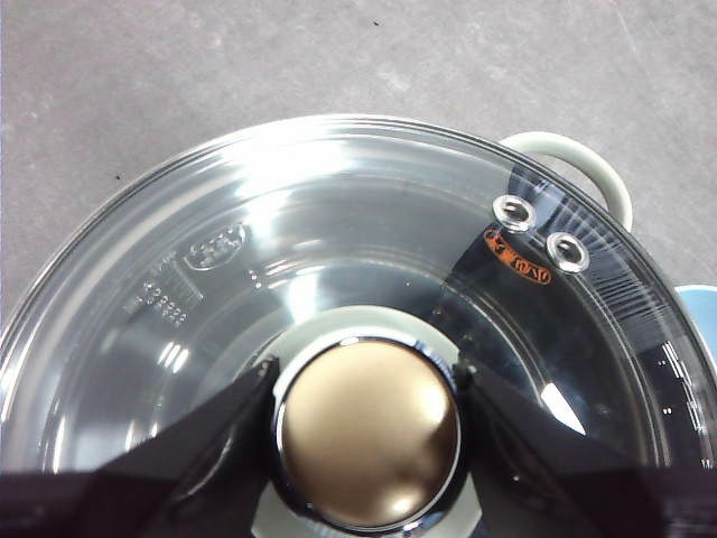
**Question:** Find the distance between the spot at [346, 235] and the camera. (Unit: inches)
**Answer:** ~8.3 in

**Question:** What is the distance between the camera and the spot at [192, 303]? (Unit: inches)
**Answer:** ~8.0 in

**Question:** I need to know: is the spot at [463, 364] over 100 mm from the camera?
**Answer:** yep

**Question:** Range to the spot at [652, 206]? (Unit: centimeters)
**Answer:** ~35.0 cm

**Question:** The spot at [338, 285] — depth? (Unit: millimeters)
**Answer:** ~213 mm

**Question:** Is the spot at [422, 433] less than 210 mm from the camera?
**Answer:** yep

